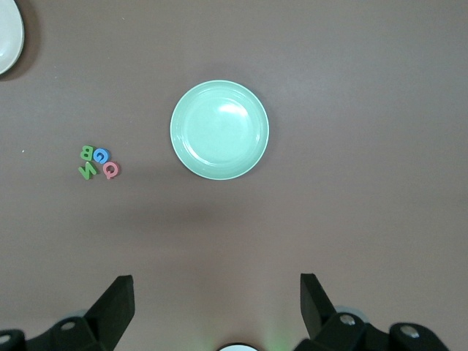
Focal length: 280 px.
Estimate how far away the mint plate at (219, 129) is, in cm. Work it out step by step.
Actual size ≈ 19.8 cm
Opposite edges: (184, 94), (254, 165)
Size in pixels = sqrt((254 - 184)^2 + (165 - 94)^2) = 100 px
Distance from the camera = focal length * actual size / size in pixels = 280 * 19.8 / 100 = 55.4 cm
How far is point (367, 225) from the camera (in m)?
0.62
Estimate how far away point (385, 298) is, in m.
0.66
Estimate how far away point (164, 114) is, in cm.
58.7
